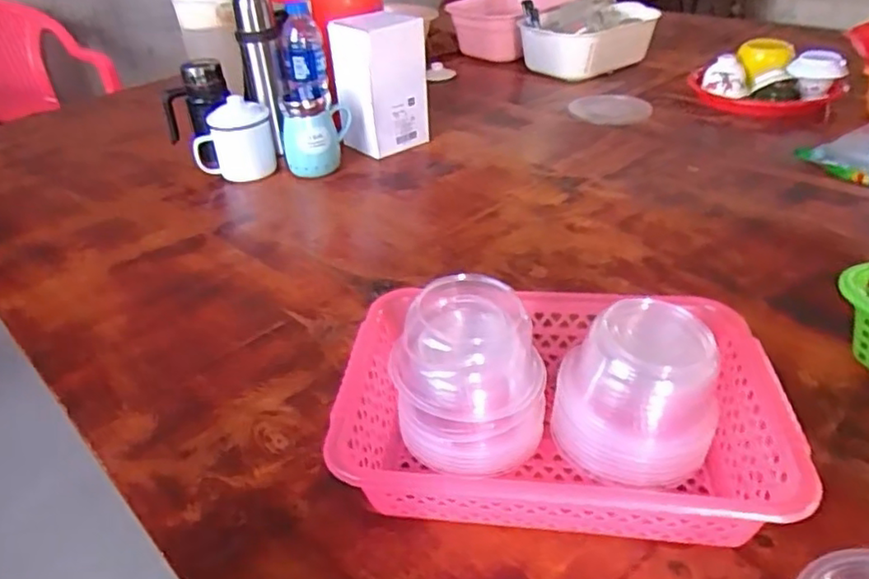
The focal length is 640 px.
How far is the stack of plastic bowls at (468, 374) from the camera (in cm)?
49.2
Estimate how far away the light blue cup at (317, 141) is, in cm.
99.8
